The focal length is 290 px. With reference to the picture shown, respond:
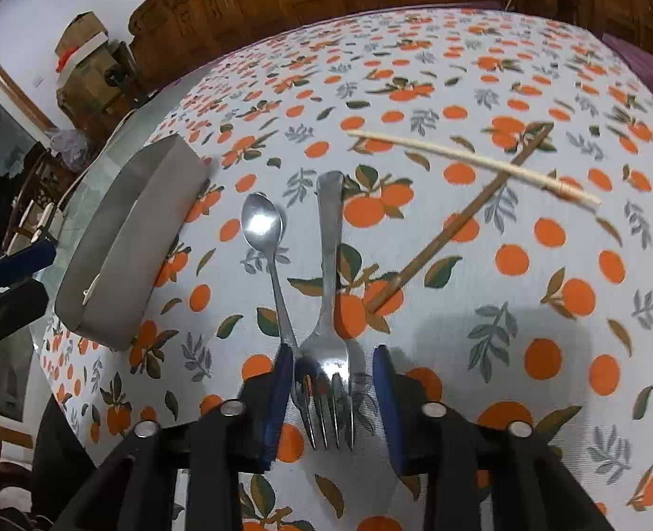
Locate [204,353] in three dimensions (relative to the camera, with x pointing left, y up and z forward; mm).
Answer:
(80, -56, 171)

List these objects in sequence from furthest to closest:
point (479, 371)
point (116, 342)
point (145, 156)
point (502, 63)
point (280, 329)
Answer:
point (145, 156) > point (502, 63) > point (116, 342) > point (280, 329) > point (479, 371)

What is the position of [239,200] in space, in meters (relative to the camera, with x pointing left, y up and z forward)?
(0.072, 0.054, 0.230)

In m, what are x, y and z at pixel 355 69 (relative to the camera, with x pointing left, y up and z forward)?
(-0.032, 0.233, 0.287)

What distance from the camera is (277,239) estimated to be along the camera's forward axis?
0.19 meters

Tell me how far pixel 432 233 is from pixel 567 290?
0.08m

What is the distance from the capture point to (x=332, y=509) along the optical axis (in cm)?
10.2

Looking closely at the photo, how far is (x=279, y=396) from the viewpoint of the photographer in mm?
89

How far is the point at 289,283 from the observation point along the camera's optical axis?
17.3 centimetres

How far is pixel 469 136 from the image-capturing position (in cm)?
17.9

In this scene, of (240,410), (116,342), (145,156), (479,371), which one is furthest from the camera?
(145,156)

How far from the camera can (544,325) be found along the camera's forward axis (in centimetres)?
10.9

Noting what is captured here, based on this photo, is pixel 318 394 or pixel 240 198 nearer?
pixel 318 394

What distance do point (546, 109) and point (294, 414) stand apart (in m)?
0.29

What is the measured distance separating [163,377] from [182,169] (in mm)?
181

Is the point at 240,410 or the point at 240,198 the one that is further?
the point at 240,198

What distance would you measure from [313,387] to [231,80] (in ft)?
1.74

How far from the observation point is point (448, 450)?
57 mm

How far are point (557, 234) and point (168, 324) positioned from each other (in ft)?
0.88

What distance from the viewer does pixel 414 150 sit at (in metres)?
0.19

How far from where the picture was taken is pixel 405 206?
0.555 ft

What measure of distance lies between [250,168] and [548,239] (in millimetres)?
237

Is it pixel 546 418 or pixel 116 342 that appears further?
pixel 116 342
